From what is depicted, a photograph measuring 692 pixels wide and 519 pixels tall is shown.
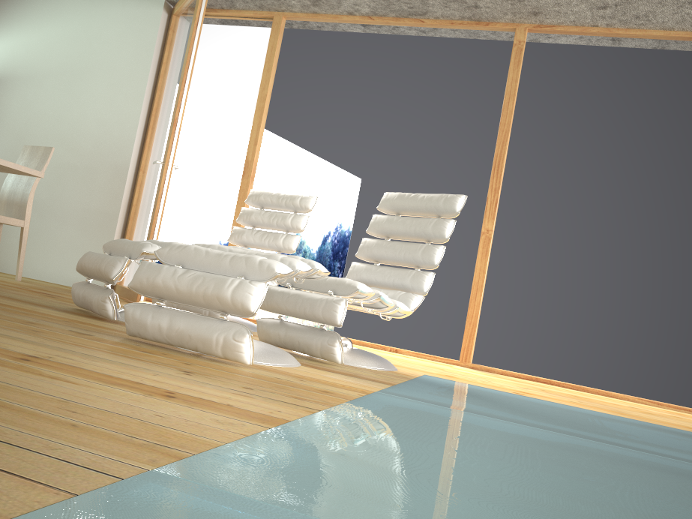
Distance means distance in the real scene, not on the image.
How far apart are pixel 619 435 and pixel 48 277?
15.0 feet

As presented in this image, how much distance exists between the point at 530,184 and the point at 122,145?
10.5ft

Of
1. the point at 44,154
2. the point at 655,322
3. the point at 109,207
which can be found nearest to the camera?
the point at 655,322

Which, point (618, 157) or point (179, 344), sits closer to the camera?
point (179, 344)

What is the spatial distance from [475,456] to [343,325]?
334 cm

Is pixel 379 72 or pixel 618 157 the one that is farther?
pixel 379 72

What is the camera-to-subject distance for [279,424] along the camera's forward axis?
4.74ft

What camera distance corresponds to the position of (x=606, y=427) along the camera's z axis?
2.59m

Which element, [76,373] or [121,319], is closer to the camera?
[76,373]

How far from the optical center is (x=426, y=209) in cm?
366

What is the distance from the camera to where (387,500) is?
1.03 m

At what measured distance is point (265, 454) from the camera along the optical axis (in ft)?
3.83

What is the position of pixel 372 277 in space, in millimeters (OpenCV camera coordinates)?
(141, 95, 3598)

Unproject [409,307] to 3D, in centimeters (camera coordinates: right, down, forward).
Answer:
(32, 24, 331)

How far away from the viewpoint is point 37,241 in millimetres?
5461

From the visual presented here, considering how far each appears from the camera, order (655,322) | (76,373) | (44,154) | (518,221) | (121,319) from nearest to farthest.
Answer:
(76,373)
(121,319)
(655,322)
(518,221)
(44,154)

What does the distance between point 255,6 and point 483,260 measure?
2.68 m

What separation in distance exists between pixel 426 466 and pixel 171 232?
2225 cm

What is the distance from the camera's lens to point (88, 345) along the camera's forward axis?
211cm

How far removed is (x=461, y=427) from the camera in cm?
188

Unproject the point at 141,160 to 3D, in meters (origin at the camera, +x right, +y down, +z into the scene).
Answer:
(-1.67, -0.81, 5.38)

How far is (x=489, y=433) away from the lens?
187 cm

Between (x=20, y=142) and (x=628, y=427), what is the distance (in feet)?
17.0
